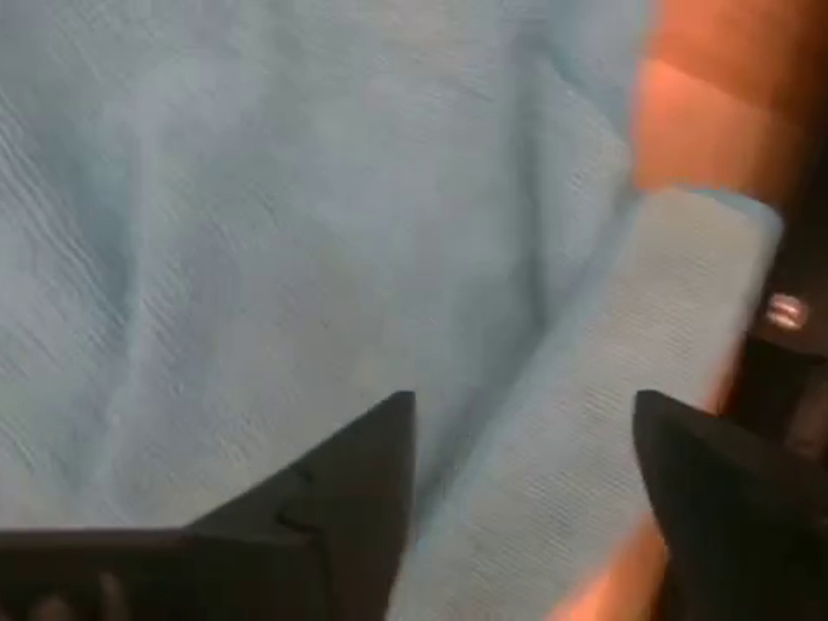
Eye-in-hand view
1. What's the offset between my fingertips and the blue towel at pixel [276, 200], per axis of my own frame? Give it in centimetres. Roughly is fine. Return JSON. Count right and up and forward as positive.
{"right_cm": -5, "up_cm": 4, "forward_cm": 3}
